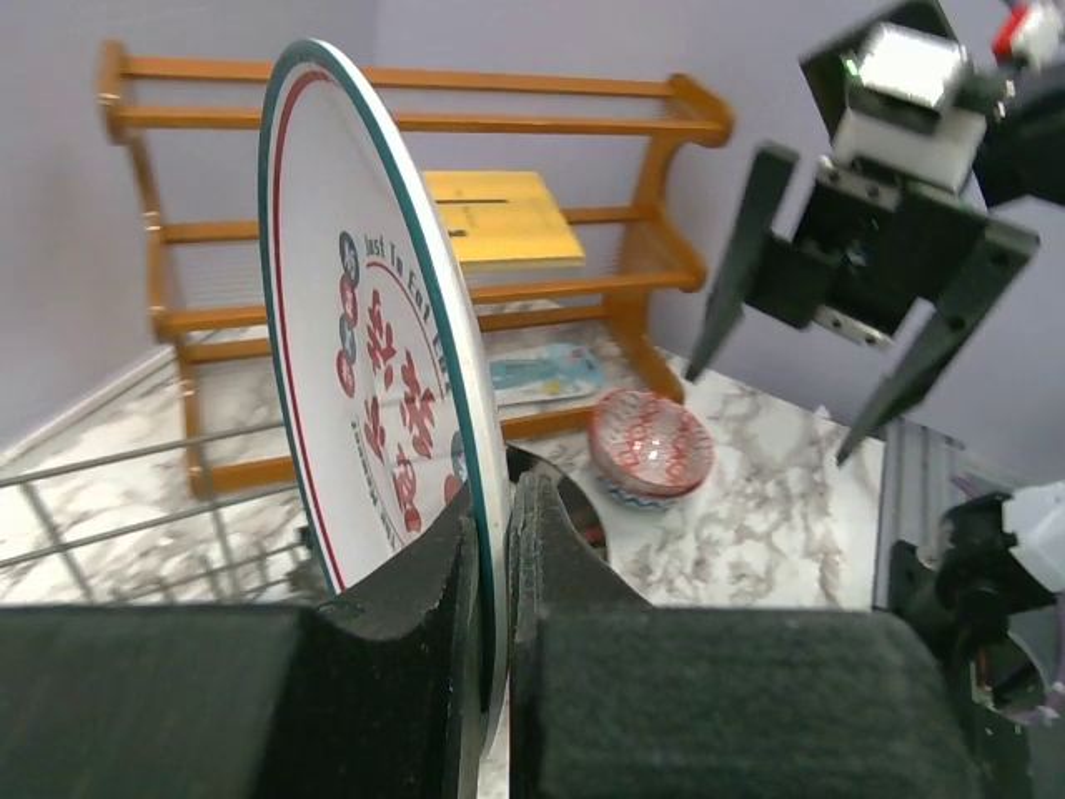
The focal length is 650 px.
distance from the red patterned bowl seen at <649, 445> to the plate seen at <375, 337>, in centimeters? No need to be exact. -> 49 centimeters
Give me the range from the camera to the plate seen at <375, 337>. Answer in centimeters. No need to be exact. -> 19 centimeters
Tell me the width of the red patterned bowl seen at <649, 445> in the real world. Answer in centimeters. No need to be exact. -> 12 centimeters
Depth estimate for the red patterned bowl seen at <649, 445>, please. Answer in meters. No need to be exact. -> 0.65 meters
